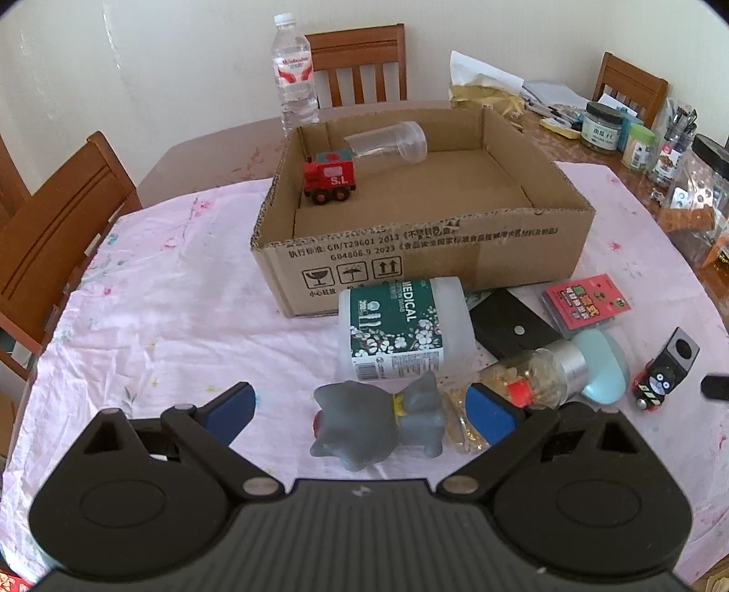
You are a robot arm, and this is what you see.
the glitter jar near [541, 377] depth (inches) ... 7
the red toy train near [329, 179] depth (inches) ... 13
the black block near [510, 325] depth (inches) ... 9
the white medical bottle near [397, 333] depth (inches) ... 8
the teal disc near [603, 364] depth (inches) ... 7
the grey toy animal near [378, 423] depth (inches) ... 7
